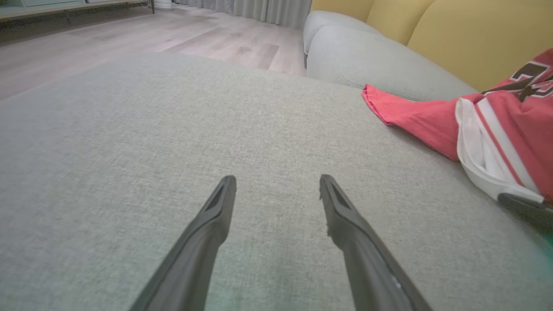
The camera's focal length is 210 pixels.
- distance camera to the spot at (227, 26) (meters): 2.4
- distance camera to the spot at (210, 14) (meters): 2.8
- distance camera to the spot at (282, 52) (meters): 2.0
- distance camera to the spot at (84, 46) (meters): 1.3
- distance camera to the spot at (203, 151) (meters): 0.2
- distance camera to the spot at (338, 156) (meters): 0.2
